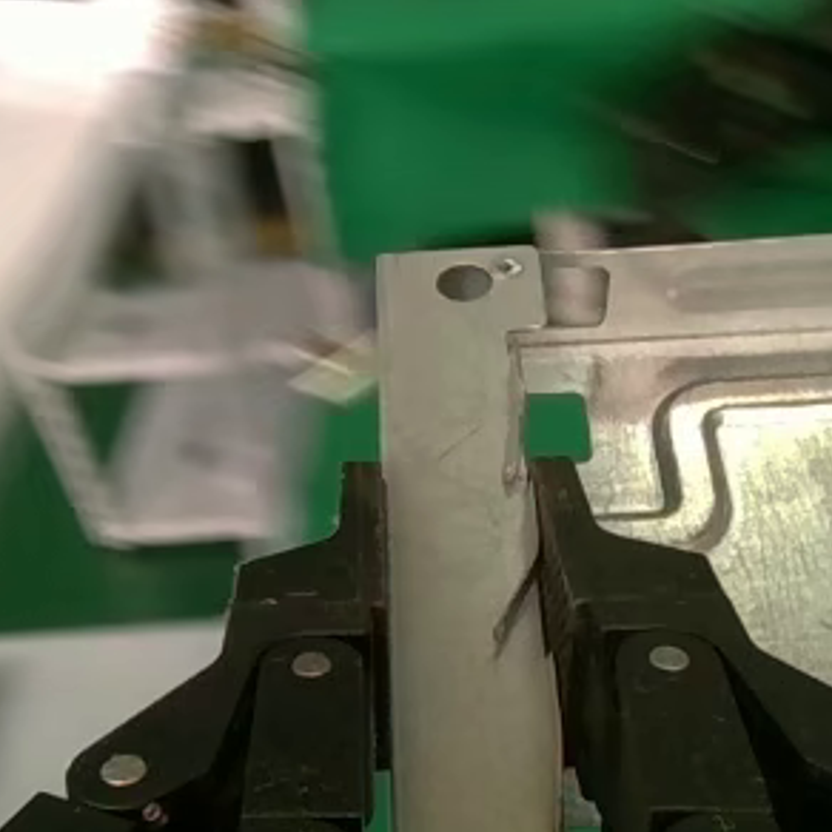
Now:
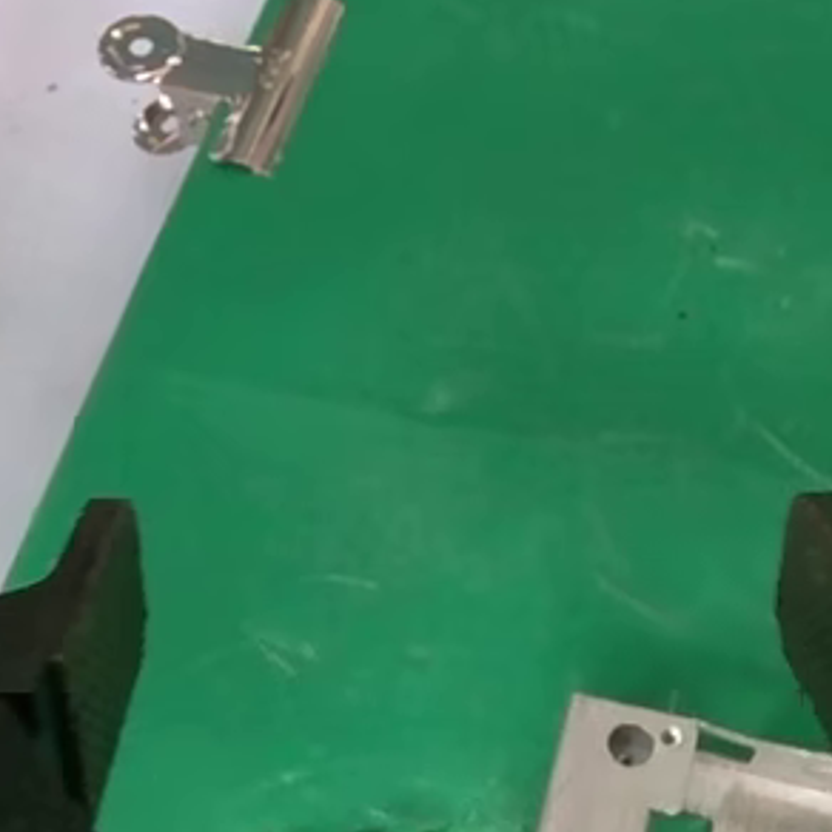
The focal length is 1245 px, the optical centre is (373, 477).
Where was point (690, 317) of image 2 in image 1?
out of view
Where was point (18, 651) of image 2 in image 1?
on the gripper
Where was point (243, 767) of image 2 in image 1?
out of view
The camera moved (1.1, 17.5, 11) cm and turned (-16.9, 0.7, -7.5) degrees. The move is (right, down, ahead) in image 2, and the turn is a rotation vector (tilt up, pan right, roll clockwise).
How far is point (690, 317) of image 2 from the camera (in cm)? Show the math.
Same point in image 1: out of view, so can't triangulate
Depth: about 30.1 cm
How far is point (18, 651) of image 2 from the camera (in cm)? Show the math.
Same point in image 1: it moves with the camera, so can't triangulate
Depth: about 12.6 cm
